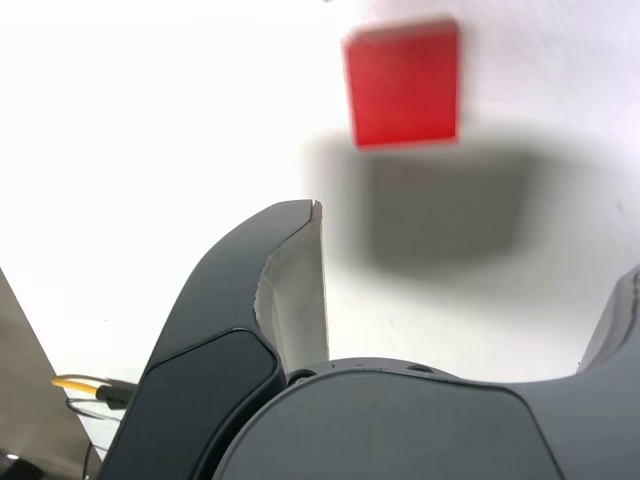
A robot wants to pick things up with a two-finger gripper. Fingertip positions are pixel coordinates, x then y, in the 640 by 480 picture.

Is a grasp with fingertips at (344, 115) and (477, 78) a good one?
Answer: Yes

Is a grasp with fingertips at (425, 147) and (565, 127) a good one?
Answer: No

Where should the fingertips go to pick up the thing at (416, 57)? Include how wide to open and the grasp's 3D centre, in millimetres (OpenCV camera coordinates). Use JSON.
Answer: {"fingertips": [[332, 84], [483, 68]], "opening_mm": 62, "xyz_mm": [37, -70, 165]}

